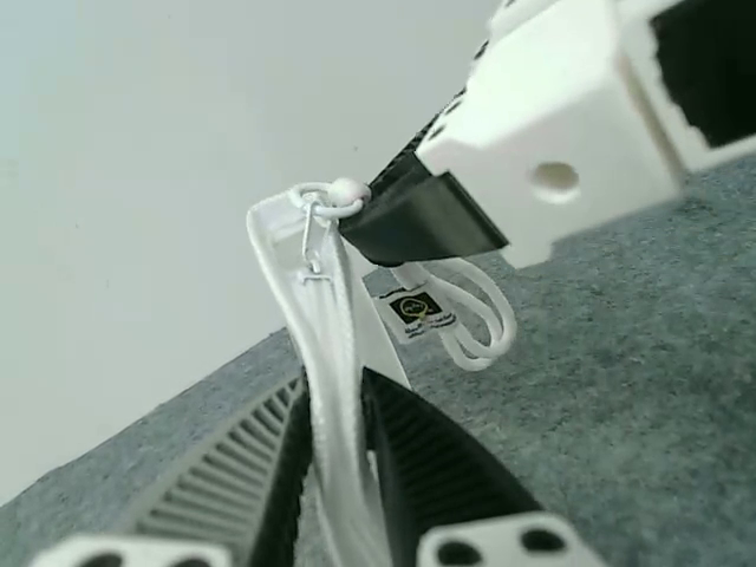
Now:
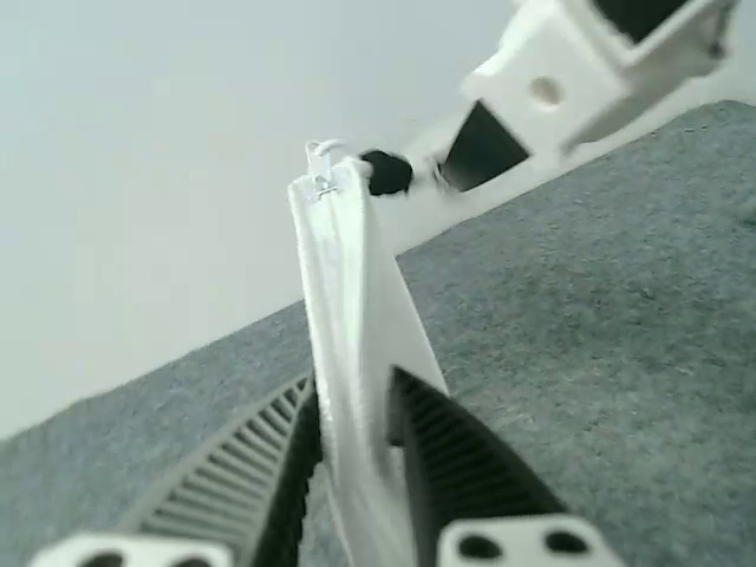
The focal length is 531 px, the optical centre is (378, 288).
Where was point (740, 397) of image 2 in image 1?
[690, 378]
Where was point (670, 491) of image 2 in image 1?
[635, 479]
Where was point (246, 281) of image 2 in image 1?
[209, 327]
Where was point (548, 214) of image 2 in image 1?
hidden
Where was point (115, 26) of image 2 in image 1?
[47, 93]
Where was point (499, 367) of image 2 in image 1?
[463, 381]
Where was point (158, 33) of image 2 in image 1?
[92, 95]
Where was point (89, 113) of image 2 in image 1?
[29, 181]
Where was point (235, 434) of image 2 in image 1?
on the gripper
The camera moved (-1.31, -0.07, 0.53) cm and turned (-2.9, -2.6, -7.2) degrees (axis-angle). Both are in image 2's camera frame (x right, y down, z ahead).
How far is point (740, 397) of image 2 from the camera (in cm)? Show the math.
In image 1: (690, 378)
Lens distortion: small
Corrected for the turn = (690, 378) rotated by (2.9, 2.6, 7.2) degrees = (708, 393)
Shift in x = 708 - 740 = -32 px
Pixels from centre = 708 - 378 = 330 px
Depth = (focal length · move right - pixels from centre · move ahead) / shift = (531 · (-1.31) - 330 · 0.53) / (-32) = (-695.61 - 174.9) / (-32) = -870.51 / (-32) = 27.2 cm
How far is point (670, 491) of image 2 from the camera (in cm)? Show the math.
In image 1: (635, 479)
Lens distortion: small
Corrected for the turn = (635, 479) rotated by (2.9, 2.6, 7.2) degrees = (636, 485)
Shift in x = 636 - 670 = -34 px
Pixels from centre = 636 - 378 = 258 px
Depth = (focal length · move right - pixels from centre · move ahead) / shift = (531 · (-1.31) - 258 · 0.53) / (-34) = (-695.61 - 136.74) / (-34) = -832.35 / (-34) = 24.5 cm
